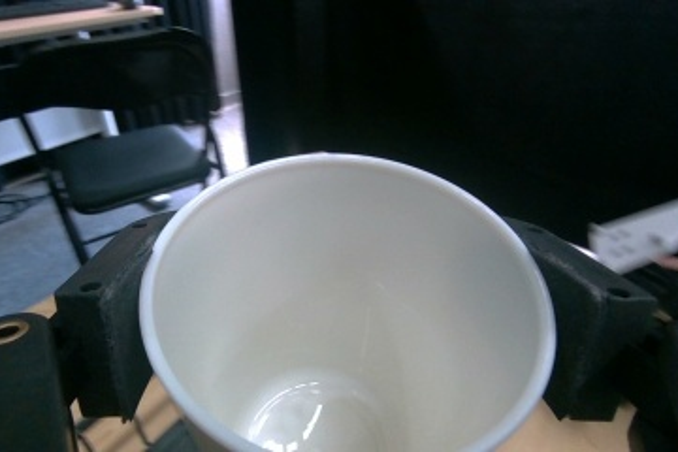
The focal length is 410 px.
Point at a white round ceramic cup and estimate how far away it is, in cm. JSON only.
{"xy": [345, 307], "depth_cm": 11.7}
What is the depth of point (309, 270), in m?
0.110
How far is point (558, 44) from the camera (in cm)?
94.5
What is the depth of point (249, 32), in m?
1.404
